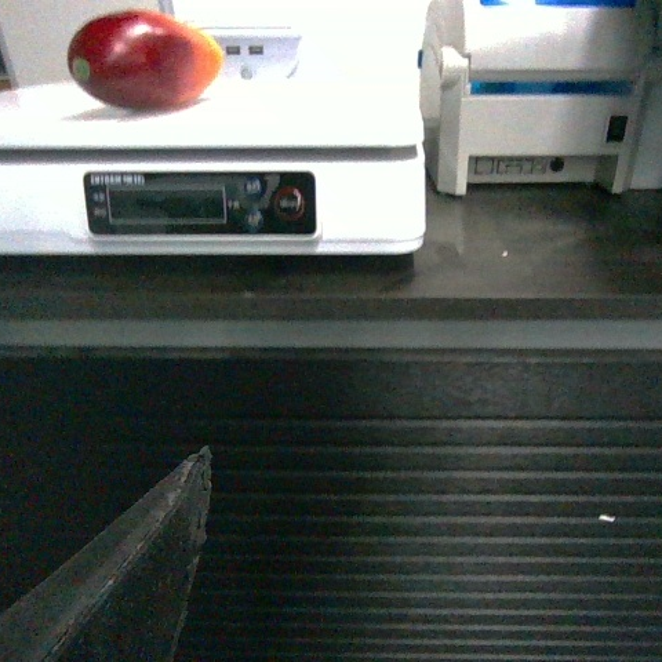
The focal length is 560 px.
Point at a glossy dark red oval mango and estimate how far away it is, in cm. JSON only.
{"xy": [145, 59], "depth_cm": 32.7}
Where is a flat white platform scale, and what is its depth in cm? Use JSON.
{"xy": [175, 181], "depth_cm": 30.8}
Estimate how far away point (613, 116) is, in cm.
45.5
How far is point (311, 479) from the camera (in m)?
0.38
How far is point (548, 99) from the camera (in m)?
0.45
